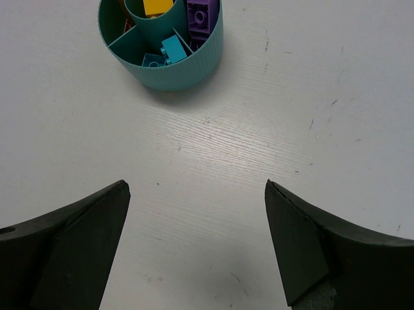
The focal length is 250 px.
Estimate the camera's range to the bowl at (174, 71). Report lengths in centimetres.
29.1

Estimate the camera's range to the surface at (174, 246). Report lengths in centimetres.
34.8

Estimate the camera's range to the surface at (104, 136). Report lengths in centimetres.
38.2

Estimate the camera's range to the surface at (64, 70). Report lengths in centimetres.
40.6

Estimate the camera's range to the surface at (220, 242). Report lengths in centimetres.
34.1

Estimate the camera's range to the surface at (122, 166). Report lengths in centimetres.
37.2

